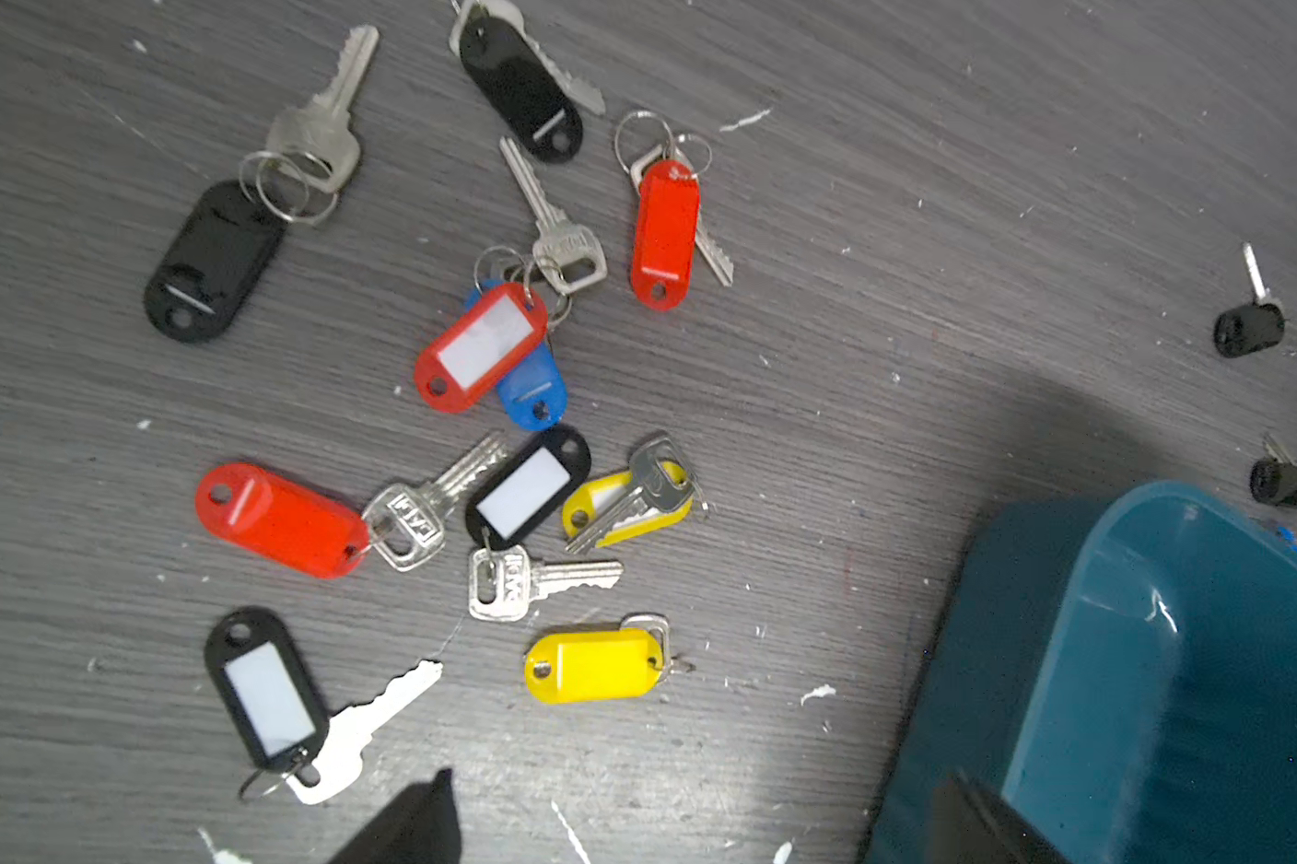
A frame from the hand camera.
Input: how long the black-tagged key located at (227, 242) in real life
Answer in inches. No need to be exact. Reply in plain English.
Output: The object referred to as the black-tagged key located at (227, 242) is roughly 2 in long.
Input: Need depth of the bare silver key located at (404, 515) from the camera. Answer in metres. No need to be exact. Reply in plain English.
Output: In this image, the depth of the bare silver key located at (404, 515) is roughly 0.20 m.
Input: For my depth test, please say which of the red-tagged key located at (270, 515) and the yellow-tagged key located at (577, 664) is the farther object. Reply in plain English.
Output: Of the red-tagged key located at (270, 515) and the yellow-tagged key located at (577, 664), the one farther from the camera is the yellow-tagged key.
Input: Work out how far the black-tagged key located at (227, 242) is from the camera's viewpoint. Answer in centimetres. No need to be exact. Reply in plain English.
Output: The distance from the camera to the black-tagged key located at (227, 242) is 18 cm.
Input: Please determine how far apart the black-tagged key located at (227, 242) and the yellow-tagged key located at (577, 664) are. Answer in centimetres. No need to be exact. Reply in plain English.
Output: The direct distance between the black-tagged key located at (227, 242) and the yellow-tagged key located at (577, 664) works out to 16 cm.
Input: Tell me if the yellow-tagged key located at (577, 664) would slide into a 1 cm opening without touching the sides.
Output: no
